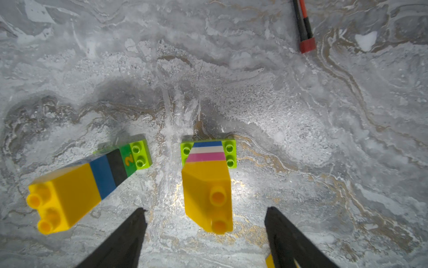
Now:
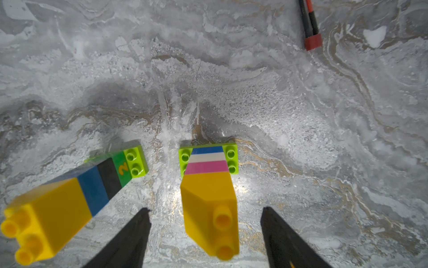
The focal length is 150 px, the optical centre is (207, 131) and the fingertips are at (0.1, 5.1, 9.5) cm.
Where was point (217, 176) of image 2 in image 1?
[215, 163]
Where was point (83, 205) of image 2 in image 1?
[94, 188]
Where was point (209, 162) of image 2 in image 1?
[208, 153]
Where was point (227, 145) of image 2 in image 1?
[226, 141]
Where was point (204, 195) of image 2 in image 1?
[203, 176]
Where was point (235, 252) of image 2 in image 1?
[229, 227]
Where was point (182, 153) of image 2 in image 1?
[184, 146]
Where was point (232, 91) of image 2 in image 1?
[232, 90]
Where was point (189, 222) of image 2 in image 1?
[189, 201]
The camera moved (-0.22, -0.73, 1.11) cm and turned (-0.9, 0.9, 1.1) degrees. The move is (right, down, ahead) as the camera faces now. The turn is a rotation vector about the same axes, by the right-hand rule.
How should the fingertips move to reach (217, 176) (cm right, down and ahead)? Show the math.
Match in image 1: (215, 163)
Lens distortion: small, but non-square pixels can throw off triangulation
Depth by eye ≈ 9.7 cm
Right of the camera ≈ 0.7 cm
Down from the camera ≈ 2.7 cm
From the fingertips = (right, down, depth) − fingertips = (0.7, 2.7, 9.7) − (0.1, 5.1, 9.5) = (0.6, -2.4, 0.2) cm
Would closing now pinch that exact spot? no
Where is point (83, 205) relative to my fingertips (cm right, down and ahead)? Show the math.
Match in image 1: (94, 188)
Lens distortion: small
With the camera's turn undone = (94, 188) rotated by (0.9, -0.9, -1.1) degrees = (92, 188)
Shift in y = 188 − 205 = -17 px
Pixels from centre = 188 − 131 = 57 px
Depth = (focal length × move down − pixels from centre × move ahead) / shift = (150 × (-0.73) − 57 × 1.11) / (-17) = (-109.5 − 63.27) / (-17) = -172.77 / (-17) = 10.2 cm
Right of the camera ≈ -8.4 cm
Down from the camera ≈ 4.7 cm
From the fingertips = (right, down, depth) − fingertips = (-8.4, 4.7, 10.2) − (0.1, 5.1, 9.5) = (-8.5, -0.4, 0.7) cm
Would closing now pinch that exact spot? no
